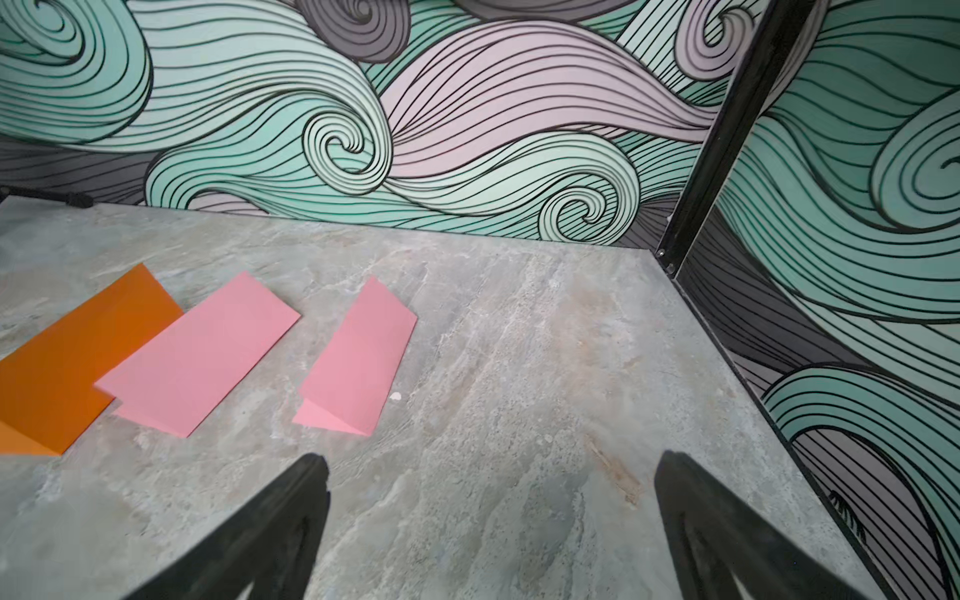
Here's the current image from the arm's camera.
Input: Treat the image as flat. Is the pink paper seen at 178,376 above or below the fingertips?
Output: Above
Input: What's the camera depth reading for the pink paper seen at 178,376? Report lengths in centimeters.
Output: 25.3cm
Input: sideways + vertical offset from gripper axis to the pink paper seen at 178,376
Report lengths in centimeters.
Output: Left 23.6cm and down 7.6cm
